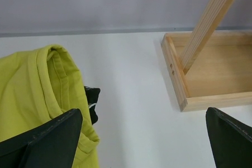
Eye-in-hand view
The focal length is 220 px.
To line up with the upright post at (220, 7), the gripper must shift right.
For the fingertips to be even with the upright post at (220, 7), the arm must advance 296 mm.
